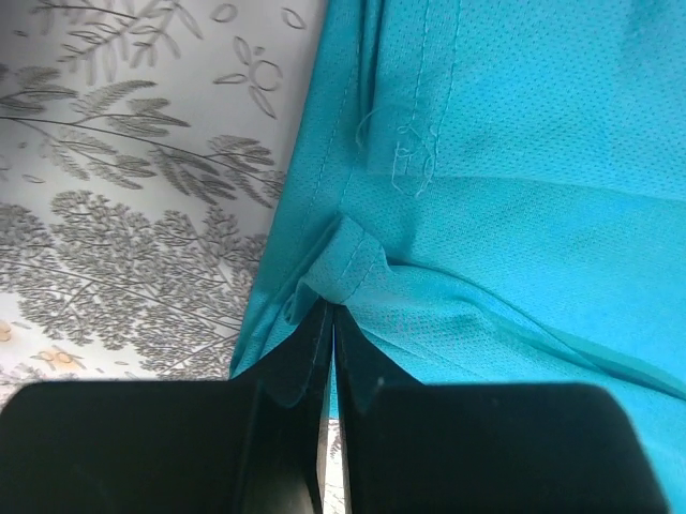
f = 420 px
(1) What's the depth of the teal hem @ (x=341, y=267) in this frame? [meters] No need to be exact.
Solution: Roughly 0.15 meters.
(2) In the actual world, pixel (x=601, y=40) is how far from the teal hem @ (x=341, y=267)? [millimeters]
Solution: Approximately 97 millimeters.
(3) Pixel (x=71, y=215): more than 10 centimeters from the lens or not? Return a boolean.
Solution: true
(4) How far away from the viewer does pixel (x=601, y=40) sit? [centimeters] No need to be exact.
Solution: The camera is 11 centimeters from pixel (x=601, y=40).
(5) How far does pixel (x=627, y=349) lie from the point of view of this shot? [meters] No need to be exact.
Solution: Close to 0.17 meters.
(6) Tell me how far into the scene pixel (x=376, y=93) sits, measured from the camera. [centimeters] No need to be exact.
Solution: 12 centimeters from the camera.
